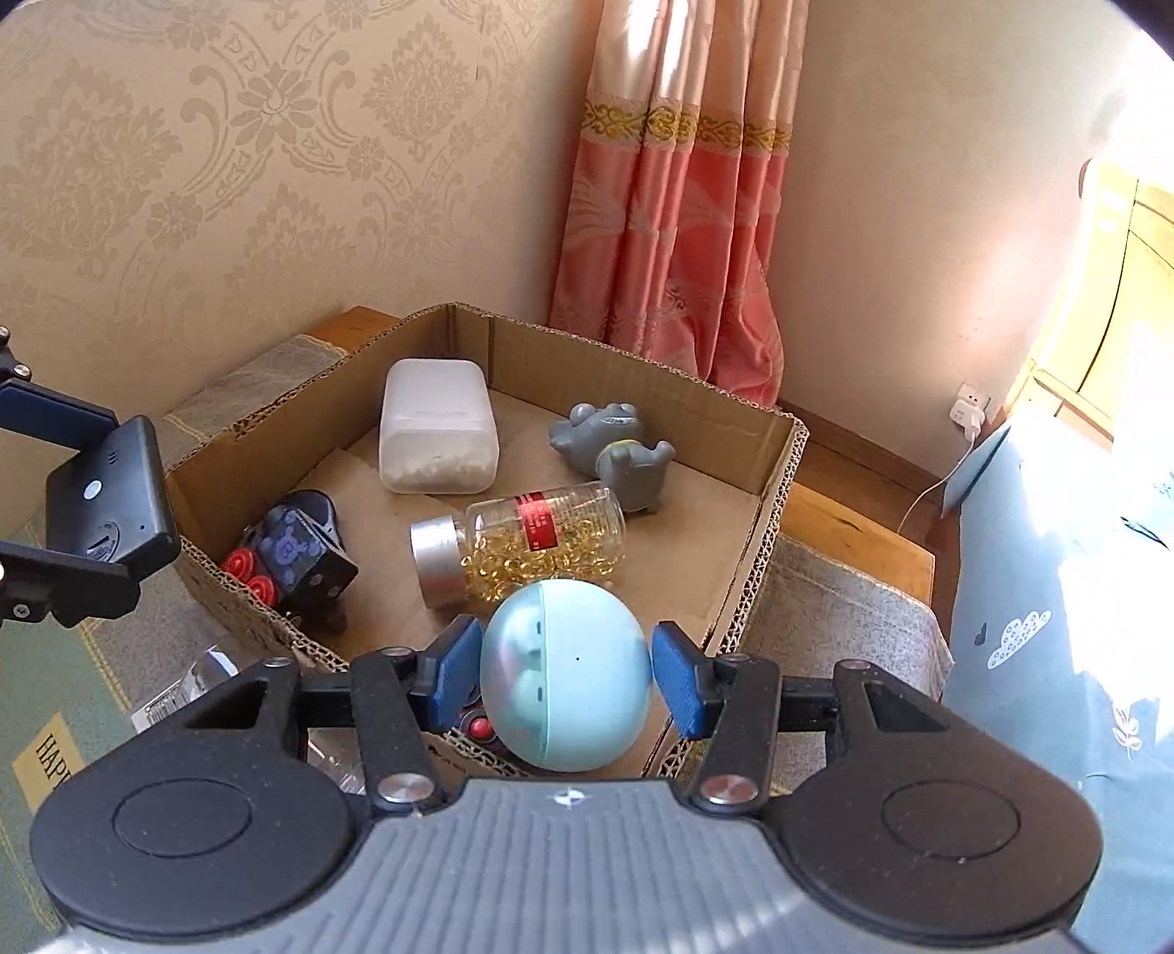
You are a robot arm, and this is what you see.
Q1. Suppose a depth sensor's output is colored so far things are bright and near things are dark. Which of the white plastic jar or the light blue egg-shaped capsule seen at [566, 672] shows up brighter?
A1. the white plastic jar

Q2. With equal real widths, which would appear wider in the image: the light blue egg-shaped capsule seen at [566, 672] or the white plastic jar?
A2. the light blue egg-shaped capsule

Q3. To look directly at the grey cloth seen at [830, 610], should a person facing the camera head-on turn left or right?
A3. left

Q4. Hauling the silver cap seen at [436, 561] over to the grey toy animal, which side of the silver cap seen at [436, 561] is the trailing side, right or left?
A4. left

Q5. If a hook dragged the grey cloth seen at [830, 610] horizontally until it reached the nearer side edge of the picture, would it move left or right?
A5. right

